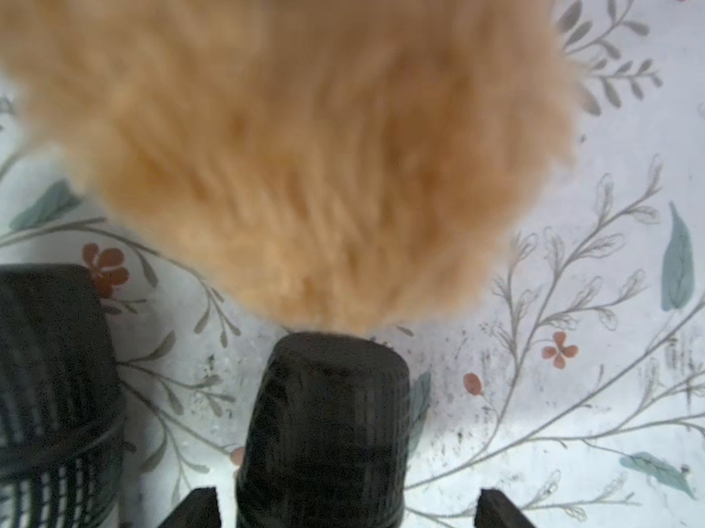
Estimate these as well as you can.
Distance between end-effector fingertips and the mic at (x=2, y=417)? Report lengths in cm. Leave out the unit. 7.9
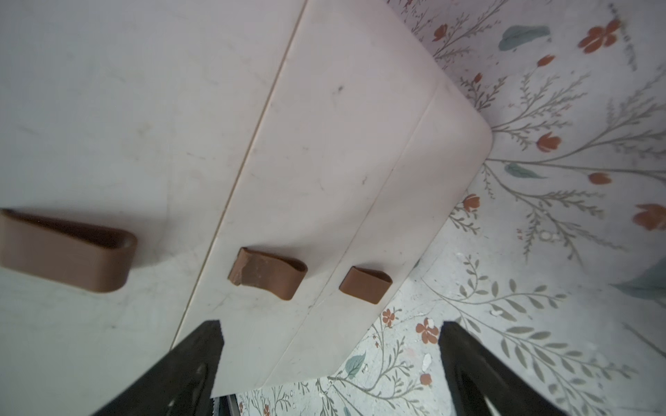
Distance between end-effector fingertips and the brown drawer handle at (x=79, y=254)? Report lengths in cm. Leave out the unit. 9.6
